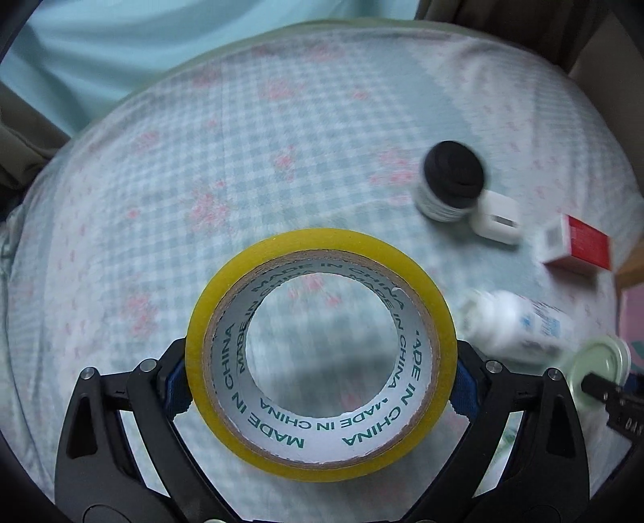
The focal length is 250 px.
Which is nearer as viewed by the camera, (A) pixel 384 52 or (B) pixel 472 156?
(B) pixel 472 156

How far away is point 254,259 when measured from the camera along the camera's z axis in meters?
0.08

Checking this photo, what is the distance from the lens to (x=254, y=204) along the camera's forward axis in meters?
0.20

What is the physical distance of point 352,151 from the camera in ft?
0.70

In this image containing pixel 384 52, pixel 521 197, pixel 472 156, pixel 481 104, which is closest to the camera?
pixel 472 156

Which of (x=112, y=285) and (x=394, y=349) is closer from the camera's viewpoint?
(x=394, y=349)

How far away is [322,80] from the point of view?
0.828 ft

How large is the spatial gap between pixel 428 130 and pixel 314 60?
191mm

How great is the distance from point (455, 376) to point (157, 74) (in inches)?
29.22

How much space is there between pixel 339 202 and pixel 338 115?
10.7cm

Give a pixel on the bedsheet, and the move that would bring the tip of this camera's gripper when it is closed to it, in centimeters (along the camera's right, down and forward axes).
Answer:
(201, 181), offset (-11.5, -10.1, 8.2)

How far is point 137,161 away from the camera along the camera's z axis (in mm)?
231

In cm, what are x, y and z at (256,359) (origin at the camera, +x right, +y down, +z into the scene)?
(-4.7, 7.9, 16.3)

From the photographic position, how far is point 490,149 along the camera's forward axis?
215 millimetres

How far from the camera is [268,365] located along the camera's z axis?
161 millimetres

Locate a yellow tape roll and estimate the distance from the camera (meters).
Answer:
[226,290], 0.077 meters

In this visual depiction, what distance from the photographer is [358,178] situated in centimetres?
20.5

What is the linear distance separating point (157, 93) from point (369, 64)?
0.33m

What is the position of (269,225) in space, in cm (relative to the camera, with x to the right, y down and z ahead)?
(-4.1, -2.0, 19.5)
